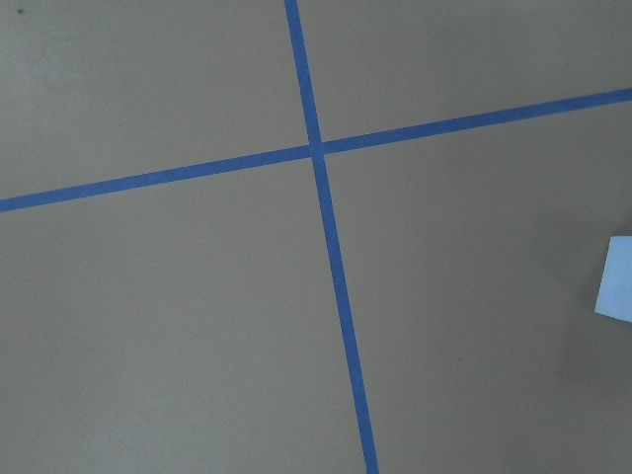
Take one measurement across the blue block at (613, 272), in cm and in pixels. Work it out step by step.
Real size ≈ 6.2 cm
Edge pixels: (613, 237), (613, 317)
Size in the image = 317 − 237 = 80 px
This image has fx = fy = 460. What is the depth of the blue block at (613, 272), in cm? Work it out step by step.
Distance from the camera = focal length × real size / size in the image = 460 × 6.2 / 80 = 35.6 cm
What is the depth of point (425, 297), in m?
0.368
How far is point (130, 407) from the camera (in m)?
0.376
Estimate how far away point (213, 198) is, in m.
0.371
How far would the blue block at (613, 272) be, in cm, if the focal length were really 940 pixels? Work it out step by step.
Distance from the camera = focal length × real size / size in the image = 940 × 6.2 / 80 = 72.8 cm
